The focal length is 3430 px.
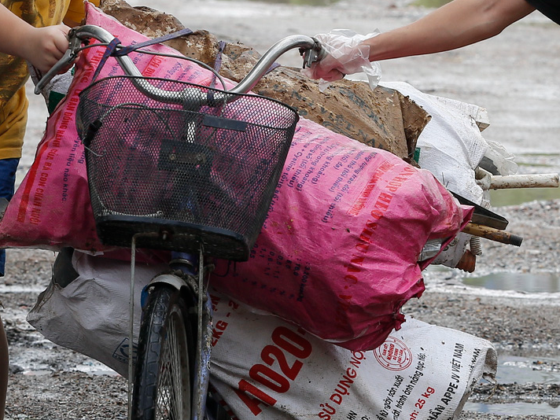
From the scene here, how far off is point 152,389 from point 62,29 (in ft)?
3.23

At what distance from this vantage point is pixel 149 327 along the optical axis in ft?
22.5

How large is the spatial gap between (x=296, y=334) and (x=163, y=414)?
1.28 feet

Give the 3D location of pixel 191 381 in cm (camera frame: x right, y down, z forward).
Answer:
(-19, 36, 730)

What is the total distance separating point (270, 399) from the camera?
294 inches

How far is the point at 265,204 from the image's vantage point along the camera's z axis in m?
6.82

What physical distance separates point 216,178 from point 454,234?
836mm

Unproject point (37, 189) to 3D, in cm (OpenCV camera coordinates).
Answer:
(-51, -4, 722)

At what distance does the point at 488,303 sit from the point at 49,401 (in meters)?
3.00

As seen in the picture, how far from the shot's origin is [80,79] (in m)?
7.18

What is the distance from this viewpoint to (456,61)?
82.5 feet

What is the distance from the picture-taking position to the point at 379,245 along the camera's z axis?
7001mm

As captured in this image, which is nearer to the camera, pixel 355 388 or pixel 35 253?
pixel 355 388

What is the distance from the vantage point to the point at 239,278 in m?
7.22

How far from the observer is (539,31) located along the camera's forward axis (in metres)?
28.9

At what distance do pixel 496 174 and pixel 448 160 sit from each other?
70 centimetres

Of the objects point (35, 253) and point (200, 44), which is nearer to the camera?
point (200, 44)

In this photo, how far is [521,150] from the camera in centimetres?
1886

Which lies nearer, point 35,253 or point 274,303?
point 274,303

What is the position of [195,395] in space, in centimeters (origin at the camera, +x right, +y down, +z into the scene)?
(-18, 39, 731)

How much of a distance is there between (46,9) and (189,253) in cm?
123
